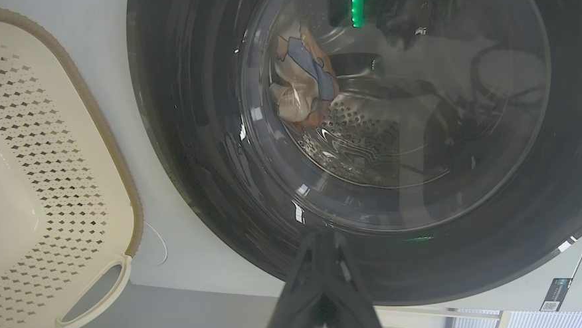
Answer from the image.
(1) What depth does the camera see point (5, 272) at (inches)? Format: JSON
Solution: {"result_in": 15.6}
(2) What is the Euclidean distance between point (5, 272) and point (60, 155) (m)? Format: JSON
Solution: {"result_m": 0.149}
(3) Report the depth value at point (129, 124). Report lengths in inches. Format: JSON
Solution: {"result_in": 15.4}
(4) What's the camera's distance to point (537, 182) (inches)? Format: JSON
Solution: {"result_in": 10.7}
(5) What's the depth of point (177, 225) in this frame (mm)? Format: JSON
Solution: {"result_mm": 452}
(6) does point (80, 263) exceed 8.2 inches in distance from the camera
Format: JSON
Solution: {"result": true}
